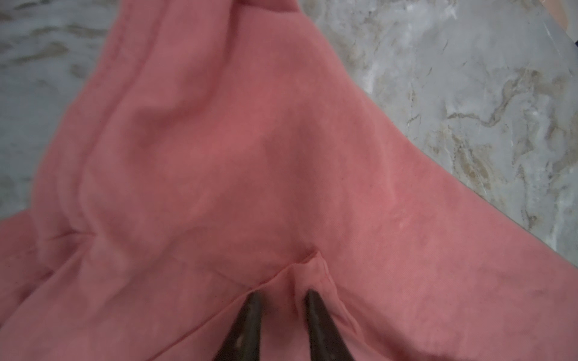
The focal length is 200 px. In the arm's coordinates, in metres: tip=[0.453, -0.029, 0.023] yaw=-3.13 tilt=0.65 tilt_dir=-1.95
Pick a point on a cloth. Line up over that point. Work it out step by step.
Cloth: pixel (241, 99)
Spot straight below the gripper: (281, 304)
Error right in the image ≈ -0.022 m
Error up in the image ≈ 0.091 m
Image right, in the arm's axes = (cos(yaw), sin(yaw)) = (cos(-3.13), sin(-3.13)) = (-1.000, -0.012)
Image up, in the arm's axes = (-sin(yaw), cos(yaw)) = (0.012, -1.000)
Move = error right × image right + error up × image up = -0.022 × (-1.000, -0.012) + 0.091 × (0.012, -1.000) = (0.023, -0.091) m
Goal = tip + move = (0.453, -0.029) + (0.023, -0.091) = (0.476, -0.120) m
Distance to move = √(0.023² + (-0.091)²) = 0.094 m
Lined up to begin with (within 0.02 m)? 0.094 ≥ 0.02, so no
